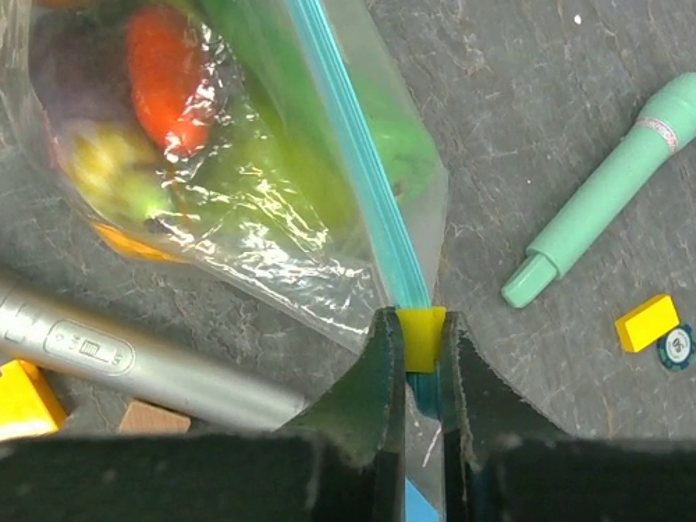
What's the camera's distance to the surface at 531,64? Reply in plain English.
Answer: The surface at 531,64 has a depth from the camera of 16.6 in.
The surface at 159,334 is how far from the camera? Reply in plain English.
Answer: From the viewpoint of this photo, the surface at 159,334 is 12.8 in away.
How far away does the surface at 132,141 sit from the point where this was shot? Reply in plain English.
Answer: The estimated depth of the surface at 132,141 from the camera is 6.8 in.
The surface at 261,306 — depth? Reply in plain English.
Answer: The surface at 261,306 sits 14.1 in from the camera.
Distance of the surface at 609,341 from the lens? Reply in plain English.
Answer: The scene depth at the surface at 609,341 is 17.0 in.
